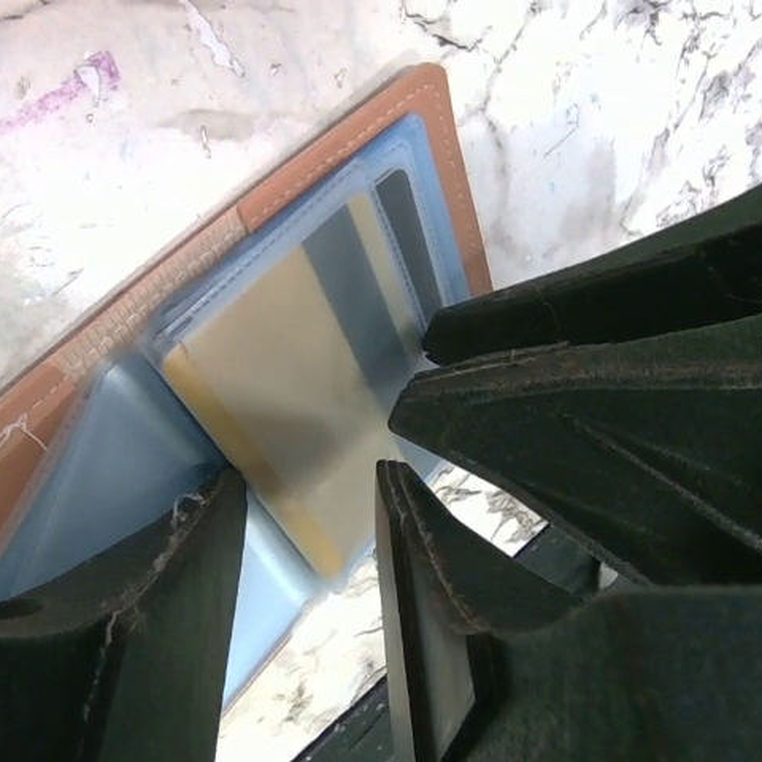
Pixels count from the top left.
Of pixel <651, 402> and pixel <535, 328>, pixel <651, 402> is higher.
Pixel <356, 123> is 0.0 centimeters above the tabletop.
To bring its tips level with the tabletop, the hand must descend 1.5 centimeters.
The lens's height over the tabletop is 11.1 centimeters.
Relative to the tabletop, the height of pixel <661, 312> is 5.9 centimeters.
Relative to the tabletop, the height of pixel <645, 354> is 6.9 centimeters.
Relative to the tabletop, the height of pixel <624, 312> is 5.3 centimeters.
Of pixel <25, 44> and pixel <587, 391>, pixel <587, 391> is higher.
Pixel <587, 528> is 6.5 centimeters above the tabletop.
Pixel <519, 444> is 5.0 centimeters above the tabletop.
